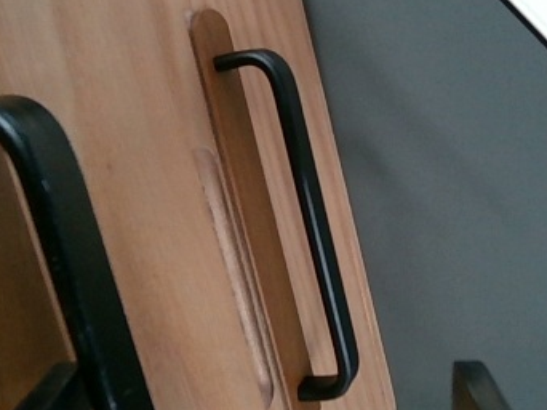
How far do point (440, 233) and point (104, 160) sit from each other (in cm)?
24.9

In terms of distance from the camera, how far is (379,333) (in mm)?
431

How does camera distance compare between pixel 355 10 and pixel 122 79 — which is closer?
pixel 122 79

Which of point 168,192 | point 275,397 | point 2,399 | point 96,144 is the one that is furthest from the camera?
point 275,397

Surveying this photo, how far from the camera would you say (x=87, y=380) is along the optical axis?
0.465 ft

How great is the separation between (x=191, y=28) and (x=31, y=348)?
0.154 m

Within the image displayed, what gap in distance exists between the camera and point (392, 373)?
0.437 metres

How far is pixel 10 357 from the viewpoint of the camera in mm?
158

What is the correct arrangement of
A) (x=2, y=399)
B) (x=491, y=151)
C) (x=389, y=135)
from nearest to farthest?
1. (x=2, y=399)
2. (x=491, y=151)
3. (x=389, y=135)

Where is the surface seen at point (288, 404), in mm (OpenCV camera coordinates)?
(8, 93, 297)

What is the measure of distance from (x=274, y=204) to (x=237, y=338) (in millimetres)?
74

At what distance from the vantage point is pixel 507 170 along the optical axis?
14.23 inches

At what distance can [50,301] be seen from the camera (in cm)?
17.0

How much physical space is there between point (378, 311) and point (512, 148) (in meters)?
0.145

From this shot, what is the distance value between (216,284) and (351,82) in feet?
0.611

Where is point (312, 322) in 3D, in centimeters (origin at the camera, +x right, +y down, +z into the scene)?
(2.1, 6.1, 32.6)

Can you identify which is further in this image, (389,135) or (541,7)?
(389,135)

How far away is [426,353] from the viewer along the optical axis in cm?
42.0

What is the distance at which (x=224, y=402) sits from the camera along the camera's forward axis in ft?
0.812

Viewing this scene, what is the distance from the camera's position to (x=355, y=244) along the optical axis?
41.3cm

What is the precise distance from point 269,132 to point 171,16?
83mm

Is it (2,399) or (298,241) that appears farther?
(298,241)

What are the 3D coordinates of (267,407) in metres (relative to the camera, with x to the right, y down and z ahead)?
(-0.002, 0.089, 0.281)
